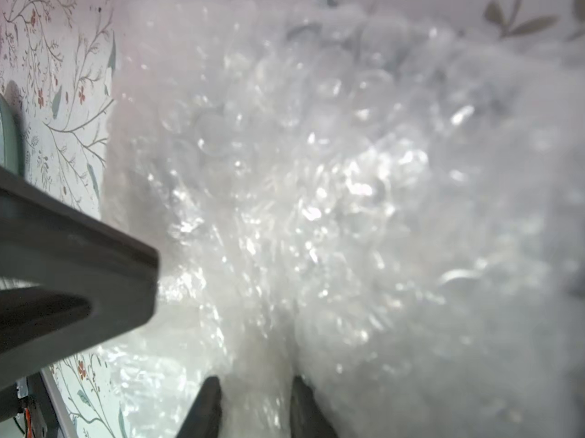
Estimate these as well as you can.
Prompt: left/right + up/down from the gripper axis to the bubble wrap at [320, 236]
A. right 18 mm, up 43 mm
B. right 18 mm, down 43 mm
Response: A. right 18 mm, up 43 mm

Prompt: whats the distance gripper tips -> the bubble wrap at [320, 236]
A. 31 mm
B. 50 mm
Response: B. 50 mm

